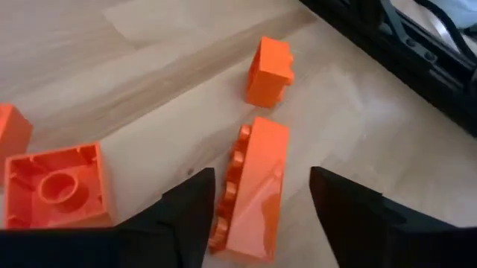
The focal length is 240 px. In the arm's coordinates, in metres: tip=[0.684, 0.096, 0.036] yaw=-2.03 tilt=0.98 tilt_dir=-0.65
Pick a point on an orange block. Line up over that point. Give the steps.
Orange block: at (253, 185)
Spot straight below the gripper: (262, 177)
Error right in the picture ~ -0.003 m
Error up in the picture ~ -0.005 m
Picture right, in the arm's axes = (cos(yaw), sin(yaw)) = (cos(-2.03), sin(-2.03)) = (-0.443, -0.896)
Picture up, in the arm's axes = (-sin(yaw), cos(yaw)) = (0.896, -0.443)
Move = error right * picture right + error up * picture up = -0.003 * (-0.443, -0.896) + (-0.005) * (0.896, -0.443) = (-0.003, 0.005) m
Goal = tip + move = (0.684, 0.096) + (-0.003, 0.005) = (0.681, 0.101) m
Length of the move = sqrt((-0.003)**2 + 0.005**2) = 0.006 m
Lined up before moving (within 0.02 m)? 0.006 < 0.02, so yes
